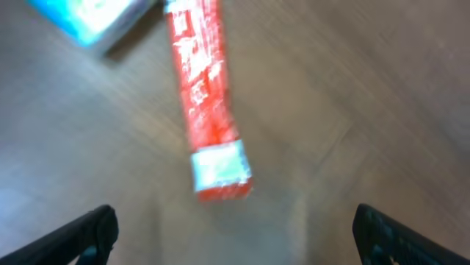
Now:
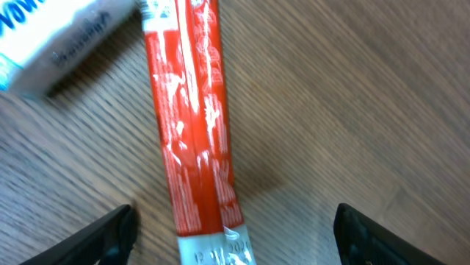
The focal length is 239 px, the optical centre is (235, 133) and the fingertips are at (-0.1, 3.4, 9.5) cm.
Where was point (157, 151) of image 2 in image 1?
[175, 96]
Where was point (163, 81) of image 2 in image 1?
[180, 46]
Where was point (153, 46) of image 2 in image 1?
[172, 22]
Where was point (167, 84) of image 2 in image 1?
[182, 49]
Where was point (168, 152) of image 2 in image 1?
[185, 95]
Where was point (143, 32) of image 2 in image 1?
[165, 13]
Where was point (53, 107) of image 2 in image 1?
[105, 65]
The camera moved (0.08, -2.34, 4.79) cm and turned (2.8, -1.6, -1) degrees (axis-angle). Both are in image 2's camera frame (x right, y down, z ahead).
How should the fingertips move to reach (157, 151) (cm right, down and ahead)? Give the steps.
Same point in image 1: (175, 96)
Lens distortion: small
With the camera's turn undone = (175, 96) rotated by (-2.8, 1.6, 1) degrees = (183, 107)
Parallax in y = 107 - 151 = -44 px
Pixels from centre = 107 - 133 = -26 px
Depth = (focal length × move down - pixels from centre × move ahead) / parallax = (239 × (-2.34) - (-26) × 4.79) / (-44) = (-559.26 - (-124.54)) / (-44) = -434.72 / (-44) = 9.9 cm
Right of the camera = (x - centre x) × depth / focal length = (157 - 235) × 9.9 / 239 = -3.2 cm
Down from the camera = (y - centre y) × depth / focal length = (151 - 133) × 9.9 / 239 = 0.7 cm
From the fingertips = (right, down, depth) - fingertips = (-3.2, 0.7, 9.9) - (-0.1, 3.4, 9.5) = (-3.1, -2.7, 0.4) cm
Is that point where the fingertips would close? no
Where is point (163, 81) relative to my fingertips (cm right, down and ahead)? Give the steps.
Same point in image 1: (180, 46)
Lens distortion: small
With the camera's turn undone = (180, 46) rotated by (-2.8, 1.6, 1) degrees = (189, 59)
Parallax in x = 189 - 163 = 26 px
Pixels from centre = 189 - 235 = -46 px
Depth = (focal length × move right - pixels from centre × move ahead) / parallax = (239 × 0.08 - (-46) × 4.79) / 26 = (19.12 - (-220.34)) / 26 = 239.46 / 26 = 9.2 cm
Right of the camera = (x - centre x) × depth / focal length = (163 - 235) × 9.2 / 239 = -2.8 cm
Down from the camera = (y - centre y) × depth / focal length = (81 - 133) × 9.2 / 239 = -2.0 cm
From the fingertips = (right, down, depth) - fingertips = (-2.8, -2.0, 9.2) - (-0.1, 3.4, 9.5) = (-2.7, -5.4, -0.3) cm
Is that point where the fingertips would close? no
